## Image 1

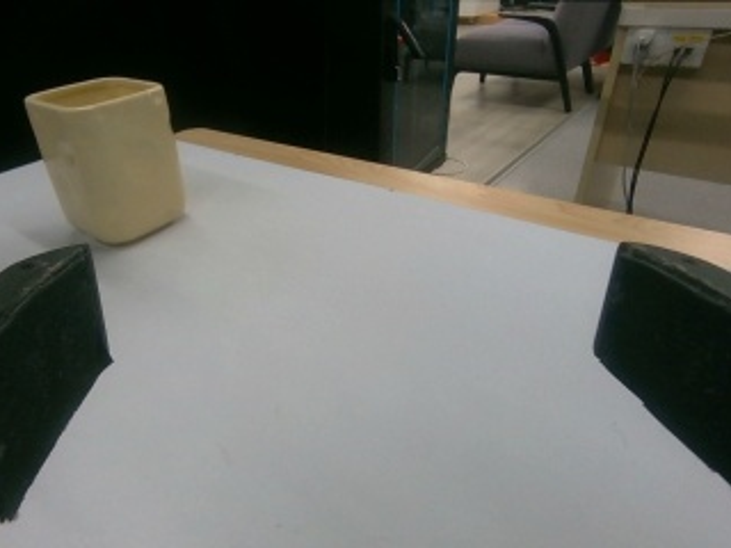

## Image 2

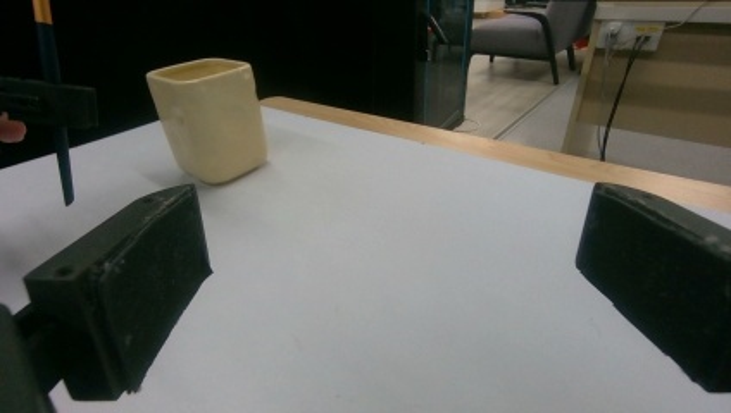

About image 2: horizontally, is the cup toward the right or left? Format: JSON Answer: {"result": "left"}
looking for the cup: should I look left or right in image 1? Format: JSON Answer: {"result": "left"}
